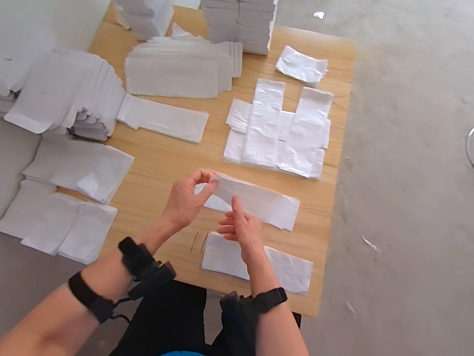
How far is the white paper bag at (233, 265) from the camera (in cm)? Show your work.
Endpoints: (204, 249), (311, 278)
Actual size ≈ 25.5 cm
Size in the image = sqrt((311 - 204)^2 + (278 - 249)^2) = 111 px
Focal length ≈ 220 px
Distance from the camera = focal length * actual size / size in the image = 220 * 25.5 / 111 = 50.5 cm
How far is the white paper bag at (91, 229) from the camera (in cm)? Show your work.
Endpoints: (99, 204), (75, 260)
Actual size ≈ 14.5 cm
Size in the image = sqrt((99 - 75)^2 + (260 - 204)^2) = 61 px
Distance from the camera = focal length * actual size / size in the image = 220 * 14.5 / 61 = 52.3 cm
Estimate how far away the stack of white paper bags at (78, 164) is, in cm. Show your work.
Endpoints: (36, 151), (122, 181)
Actual size ≈ 22.9 cm
Size in the image = sqrt((122 - 36)^2 + (181 - 151)^2) = 91 px
Distance from the camera = focal length * actual size / size in the image = 220 * 22.9 / 91 = 55.4 cm
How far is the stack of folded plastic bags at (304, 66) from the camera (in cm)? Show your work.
Endpoints: (279, 55), (324, 74)
Actual size ≈ 13.8 cm
Size in the image = sqrt((324 - 279)^2 + (74 - 55)^2) = 49 px
Distance from the camera = focal length * actual size / size in the image = 220 * 13.8 / 49 = 62.0 cm
